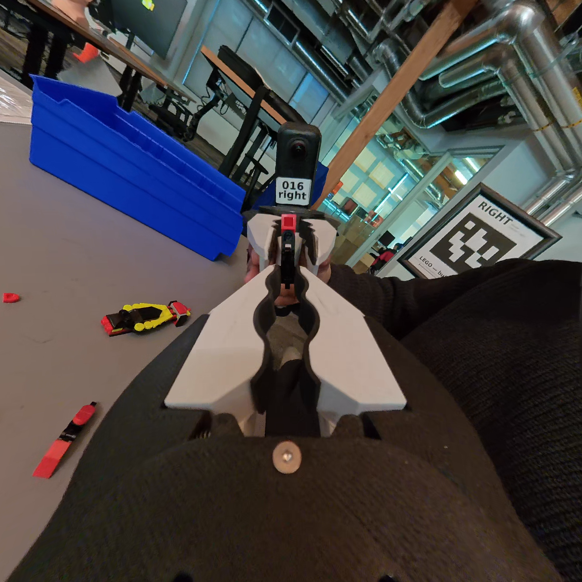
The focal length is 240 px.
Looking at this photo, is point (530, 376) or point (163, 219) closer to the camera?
point (530, 376)

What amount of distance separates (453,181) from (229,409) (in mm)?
4847

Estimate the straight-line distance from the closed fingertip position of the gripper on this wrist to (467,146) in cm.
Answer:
412.6

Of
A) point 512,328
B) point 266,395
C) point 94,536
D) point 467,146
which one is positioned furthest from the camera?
point 467,146

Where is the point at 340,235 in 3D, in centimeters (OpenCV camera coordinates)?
(93.1, -102.7, 456.0)

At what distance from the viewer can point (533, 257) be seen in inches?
26.01

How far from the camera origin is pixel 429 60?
2215mm

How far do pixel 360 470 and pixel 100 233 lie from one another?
38.0 centimetres

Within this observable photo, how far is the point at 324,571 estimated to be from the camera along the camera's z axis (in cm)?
3.7

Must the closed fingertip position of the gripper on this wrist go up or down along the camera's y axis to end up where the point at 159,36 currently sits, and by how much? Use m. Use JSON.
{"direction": "up", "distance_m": 4.469}

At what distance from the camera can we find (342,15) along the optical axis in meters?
3.340

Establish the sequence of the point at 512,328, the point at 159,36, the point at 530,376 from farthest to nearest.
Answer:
the point at 159,36, the point at 512,328, the point at 530,376

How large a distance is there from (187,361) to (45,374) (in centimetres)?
17.0

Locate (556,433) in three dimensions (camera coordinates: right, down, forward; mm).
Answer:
(185, 99, 170)

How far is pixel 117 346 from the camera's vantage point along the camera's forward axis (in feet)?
0.706

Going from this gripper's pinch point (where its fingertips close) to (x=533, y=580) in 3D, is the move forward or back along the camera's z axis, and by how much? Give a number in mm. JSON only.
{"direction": "back", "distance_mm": 114}

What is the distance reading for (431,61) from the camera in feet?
7.792

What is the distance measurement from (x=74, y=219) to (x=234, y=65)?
5.177ft

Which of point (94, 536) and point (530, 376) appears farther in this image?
point (530, 376)

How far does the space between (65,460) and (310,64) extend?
6741mm

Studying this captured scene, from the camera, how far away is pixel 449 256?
751mm

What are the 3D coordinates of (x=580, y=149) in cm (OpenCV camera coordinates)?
(238.7, -116.4, 201.0)

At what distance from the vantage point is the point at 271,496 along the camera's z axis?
0.147 ft

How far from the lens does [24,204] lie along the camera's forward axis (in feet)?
0.873

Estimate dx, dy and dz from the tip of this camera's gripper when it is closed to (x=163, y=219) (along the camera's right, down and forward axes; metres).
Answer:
(-0.200, -0.098, 0.231)

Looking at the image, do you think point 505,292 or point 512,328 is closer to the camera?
point 512,328

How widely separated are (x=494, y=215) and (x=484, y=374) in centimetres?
68.1
